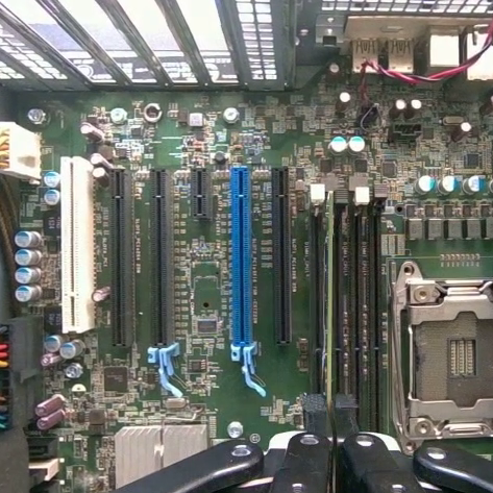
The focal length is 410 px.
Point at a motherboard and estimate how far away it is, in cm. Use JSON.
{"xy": [204, 136], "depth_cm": 21.6}
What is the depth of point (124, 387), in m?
0.213
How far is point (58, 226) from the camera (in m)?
0.211
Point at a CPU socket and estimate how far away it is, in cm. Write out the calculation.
Position in the image: (464, 349)
Edges: (463, 280), (464, 437)
Size in pixels = √((464 − 463)² + (437 − 280)²) = 157 px
Physical size ≈ 8.4 cm
Distance = focal length × physical size ÷ size in pixels = 410 × 8.4 ÷ 157 = 21.9 cm
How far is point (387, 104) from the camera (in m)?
0.219
